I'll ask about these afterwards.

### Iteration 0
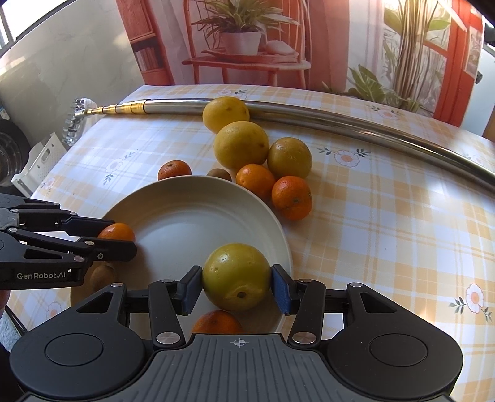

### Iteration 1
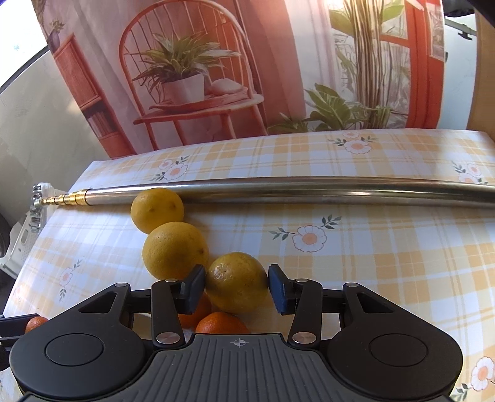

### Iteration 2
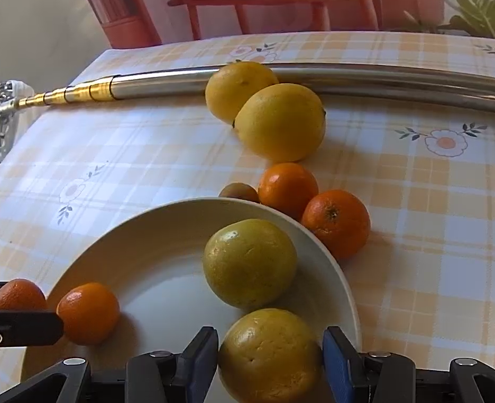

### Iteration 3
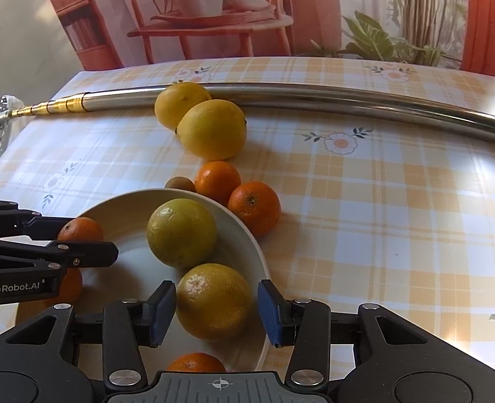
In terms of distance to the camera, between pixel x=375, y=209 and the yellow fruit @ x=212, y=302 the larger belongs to pixel x=375, y=209.
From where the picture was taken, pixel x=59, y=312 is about 3.0 inches away.
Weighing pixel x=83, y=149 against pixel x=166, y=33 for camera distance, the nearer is pixel x=83, y=149.
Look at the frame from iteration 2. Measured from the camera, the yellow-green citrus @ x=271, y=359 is 5.0 inches away.
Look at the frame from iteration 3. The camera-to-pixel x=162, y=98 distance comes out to 11.6 inches.
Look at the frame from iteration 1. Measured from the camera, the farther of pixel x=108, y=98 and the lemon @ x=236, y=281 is pixel x=108, y=98.
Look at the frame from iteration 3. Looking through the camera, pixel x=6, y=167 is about 14.6 inches away.
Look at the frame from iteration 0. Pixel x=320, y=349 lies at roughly 2.1 inches from the camera.
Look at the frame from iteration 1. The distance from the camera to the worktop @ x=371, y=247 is 7.1 inches.
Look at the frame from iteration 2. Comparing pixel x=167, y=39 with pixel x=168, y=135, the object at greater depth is pixel x=167, y=39.
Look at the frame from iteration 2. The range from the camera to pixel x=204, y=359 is 4.4 inches.
